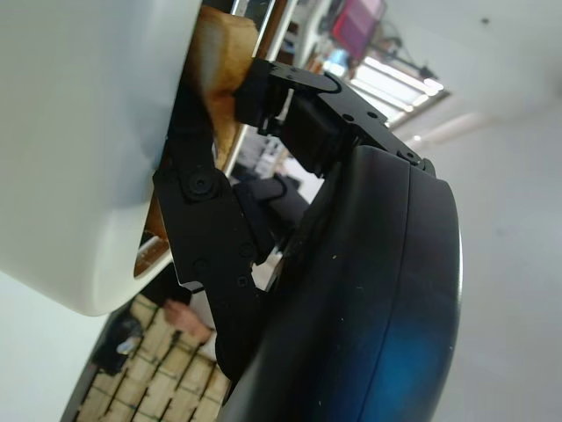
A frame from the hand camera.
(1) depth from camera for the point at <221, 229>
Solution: 7.7 centimetres
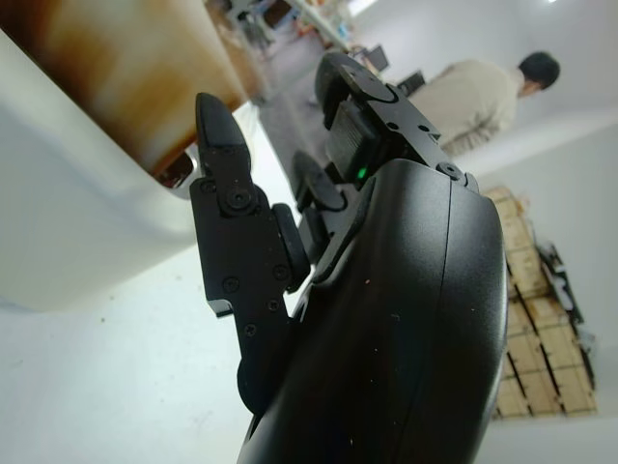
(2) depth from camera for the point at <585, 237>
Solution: 250.8 centimetres
